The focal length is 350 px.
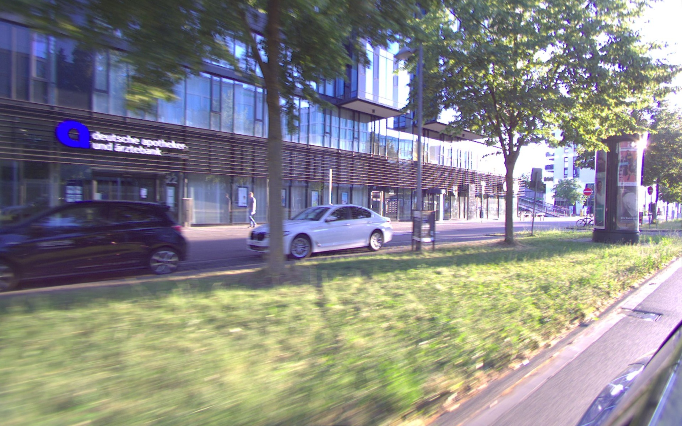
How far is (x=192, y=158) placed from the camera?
1854cm

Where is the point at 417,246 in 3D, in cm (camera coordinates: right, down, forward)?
(244, 109, 1053)

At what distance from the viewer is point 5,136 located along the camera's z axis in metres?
16.3

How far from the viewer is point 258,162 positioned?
21.2 m

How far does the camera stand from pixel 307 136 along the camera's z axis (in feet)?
76.3

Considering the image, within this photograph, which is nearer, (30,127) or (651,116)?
(30,127)

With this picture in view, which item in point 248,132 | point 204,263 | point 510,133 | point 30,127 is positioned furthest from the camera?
point 248,132

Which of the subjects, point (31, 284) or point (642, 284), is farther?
point (642, 284)

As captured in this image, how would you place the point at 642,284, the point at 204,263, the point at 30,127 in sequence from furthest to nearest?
the point at 30,127 → the point at 204,263 → the point at 642,284

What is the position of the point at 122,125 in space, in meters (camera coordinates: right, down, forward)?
(-9.70, -3.64, 15.94)

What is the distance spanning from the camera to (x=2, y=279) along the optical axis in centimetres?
547

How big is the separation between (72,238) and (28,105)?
12.1 meters

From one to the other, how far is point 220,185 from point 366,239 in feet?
38.3

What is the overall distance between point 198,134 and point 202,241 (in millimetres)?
7975

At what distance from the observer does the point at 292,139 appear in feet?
73.7

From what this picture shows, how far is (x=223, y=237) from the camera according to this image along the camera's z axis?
46.2 feet

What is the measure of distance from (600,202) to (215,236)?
15.9 meters

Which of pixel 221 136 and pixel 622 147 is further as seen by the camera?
pixel 221 136

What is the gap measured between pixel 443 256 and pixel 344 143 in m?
16.9

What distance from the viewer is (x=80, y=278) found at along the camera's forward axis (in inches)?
262

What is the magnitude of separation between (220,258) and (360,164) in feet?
60.0

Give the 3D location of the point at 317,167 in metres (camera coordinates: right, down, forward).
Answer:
(-1.23, -2.63, 23.00)

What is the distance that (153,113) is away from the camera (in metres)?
5.89
